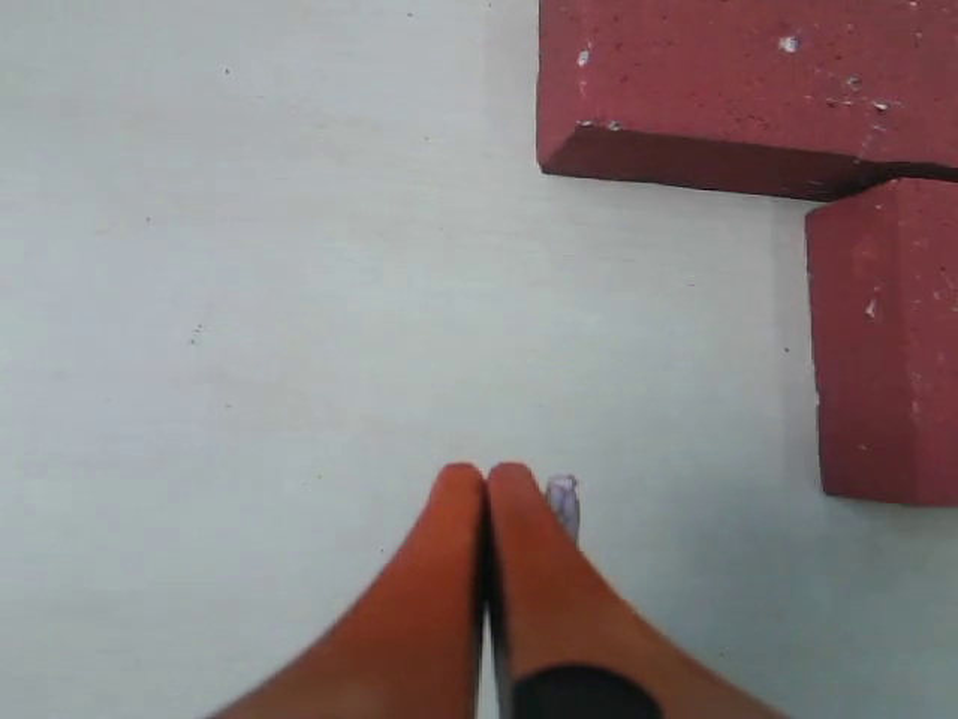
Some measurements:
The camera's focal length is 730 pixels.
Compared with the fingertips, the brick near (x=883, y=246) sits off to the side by 15.1cm to the right.
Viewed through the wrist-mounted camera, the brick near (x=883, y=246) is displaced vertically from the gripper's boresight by 0.2cm up.
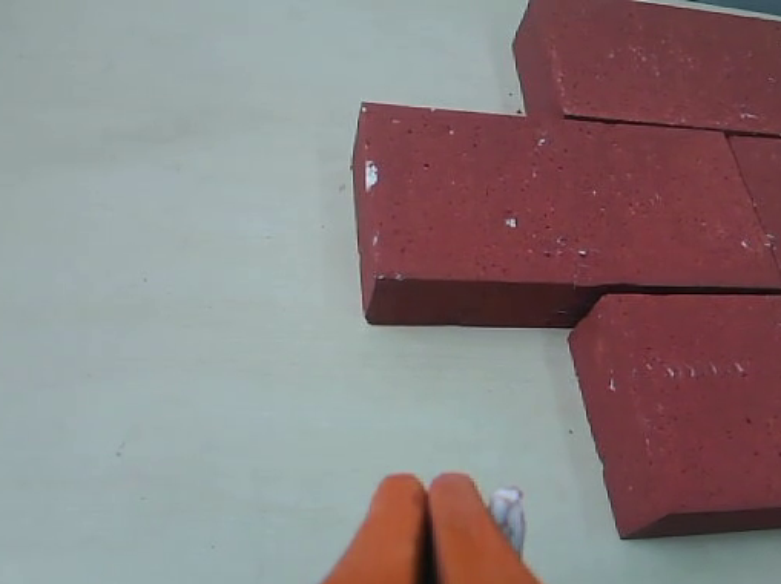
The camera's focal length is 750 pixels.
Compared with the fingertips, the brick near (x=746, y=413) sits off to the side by 16.5cm to the right.
